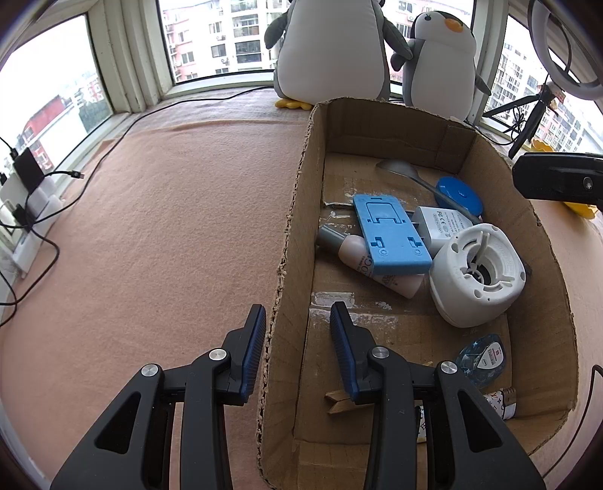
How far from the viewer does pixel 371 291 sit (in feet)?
0.453

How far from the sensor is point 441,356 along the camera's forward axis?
11.0 cm

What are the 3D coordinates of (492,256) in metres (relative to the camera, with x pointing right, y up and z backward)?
(0.114, -0.003, -0.100)

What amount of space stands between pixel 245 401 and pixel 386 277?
101mm

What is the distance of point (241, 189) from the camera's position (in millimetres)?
198

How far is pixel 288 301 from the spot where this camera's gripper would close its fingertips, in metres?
0.046

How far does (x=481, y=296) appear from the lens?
0.087 metres

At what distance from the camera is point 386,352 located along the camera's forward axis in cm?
7.6

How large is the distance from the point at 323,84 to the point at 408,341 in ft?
1.052

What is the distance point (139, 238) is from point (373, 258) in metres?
0.187

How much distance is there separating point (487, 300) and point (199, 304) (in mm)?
166

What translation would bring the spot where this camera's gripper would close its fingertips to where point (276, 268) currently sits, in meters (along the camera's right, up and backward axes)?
(-0.014, 0.023, -0.023)

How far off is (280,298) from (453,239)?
0.098 meters

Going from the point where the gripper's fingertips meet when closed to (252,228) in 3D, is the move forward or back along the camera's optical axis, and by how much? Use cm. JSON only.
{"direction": "forward", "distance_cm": 4.2}

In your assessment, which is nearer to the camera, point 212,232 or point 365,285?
point 365,285

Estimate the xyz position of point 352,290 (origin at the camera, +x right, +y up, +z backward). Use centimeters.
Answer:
(3.4, -2.4, -14.0)

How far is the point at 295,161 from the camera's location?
0.718 ft

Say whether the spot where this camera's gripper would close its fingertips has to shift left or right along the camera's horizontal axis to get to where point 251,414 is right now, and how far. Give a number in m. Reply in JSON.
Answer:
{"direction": "left", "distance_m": 0.025}

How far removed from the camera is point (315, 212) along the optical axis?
0.150 metres

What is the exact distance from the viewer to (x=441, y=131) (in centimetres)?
17.5

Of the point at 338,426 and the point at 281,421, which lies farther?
the point at 338,426

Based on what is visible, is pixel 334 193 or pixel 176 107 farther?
pixel 176 107

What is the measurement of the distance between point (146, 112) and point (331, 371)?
0.567 m

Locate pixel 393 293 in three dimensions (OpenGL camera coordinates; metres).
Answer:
(0.061, -0.027, -0.136)

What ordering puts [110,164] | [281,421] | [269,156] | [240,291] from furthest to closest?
1. [110,164]
2. [269,156]
3. [240,291]
4. [281,421]

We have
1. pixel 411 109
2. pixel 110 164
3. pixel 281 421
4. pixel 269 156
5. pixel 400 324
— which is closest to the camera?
pixel 281 421

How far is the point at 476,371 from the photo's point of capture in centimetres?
8.9
